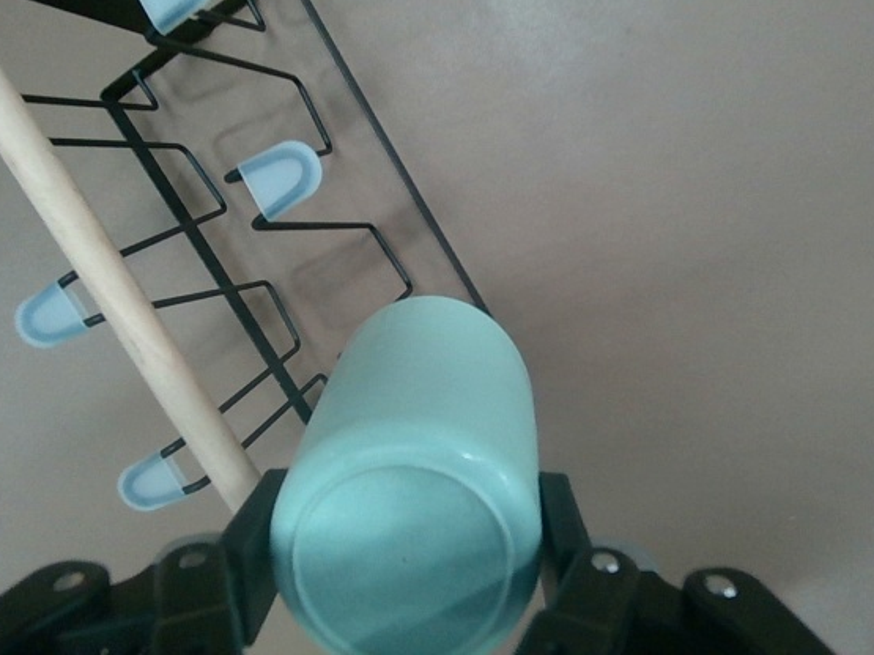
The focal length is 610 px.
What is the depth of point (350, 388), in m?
0.141
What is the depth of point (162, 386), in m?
0.183
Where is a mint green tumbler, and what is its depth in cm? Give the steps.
Location: (405, 521)
Endpoints: (288, 475), (537, 475)
Apparent size = 537 − 288 = 249 px
True size ≈ 5.0 cm
Distance from the camera = focal length × true size / apparent size = 610 × 5.0 / 249 = 12.2 cm
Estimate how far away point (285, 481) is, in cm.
12.1
